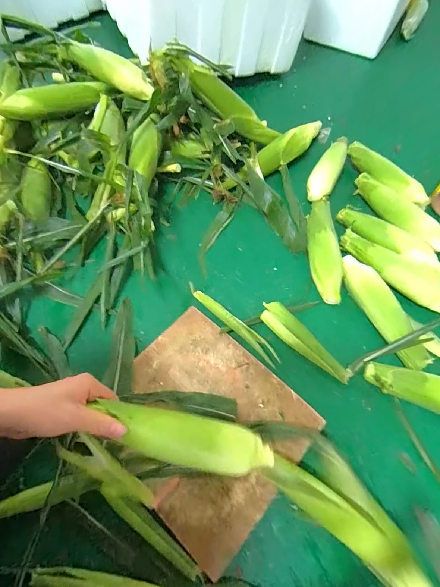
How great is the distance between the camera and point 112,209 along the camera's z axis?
0.57 metres

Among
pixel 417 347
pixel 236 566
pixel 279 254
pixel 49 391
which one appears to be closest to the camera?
pixel 49 391

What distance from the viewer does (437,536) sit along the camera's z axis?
0.40m

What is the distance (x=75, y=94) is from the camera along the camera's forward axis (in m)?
0.63

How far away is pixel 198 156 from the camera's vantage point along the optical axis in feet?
2.23

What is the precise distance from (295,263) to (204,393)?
310 mm

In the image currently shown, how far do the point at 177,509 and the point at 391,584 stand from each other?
0.29m

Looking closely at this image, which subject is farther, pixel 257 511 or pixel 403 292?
pixel 403 292

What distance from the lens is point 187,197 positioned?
0.68 metres

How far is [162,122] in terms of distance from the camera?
615 mm

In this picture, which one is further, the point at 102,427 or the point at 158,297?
the point at 158,297

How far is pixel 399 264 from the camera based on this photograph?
0.54 m

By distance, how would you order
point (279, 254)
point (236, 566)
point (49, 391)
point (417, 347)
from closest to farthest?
point (49, 391)
point (236, 566)
point (417, 347)
point (279, 254)

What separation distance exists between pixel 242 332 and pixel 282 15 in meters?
0.83

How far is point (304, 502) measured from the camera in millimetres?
400

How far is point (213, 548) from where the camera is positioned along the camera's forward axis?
39.5 cm

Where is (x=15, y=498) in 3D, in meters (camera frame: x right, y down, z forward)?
(-0.284, 0.284, 0.410)

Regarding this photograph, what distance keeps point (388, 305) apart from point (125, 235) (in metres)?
0.51

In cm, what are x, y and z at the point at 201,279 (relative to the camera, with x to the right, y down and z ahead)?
(-3.8, -2.8, 59.2)

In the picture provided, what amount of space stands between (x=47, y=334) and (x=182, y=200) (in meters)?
0.40

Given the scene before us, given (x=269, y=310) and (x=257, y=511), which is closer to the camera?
(x=257, y=511)

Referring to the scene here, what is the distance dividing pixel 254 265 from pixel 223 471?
0.37m

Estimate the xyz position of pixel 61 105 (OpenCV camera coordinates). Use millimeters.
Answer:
(-338, -400, 629)
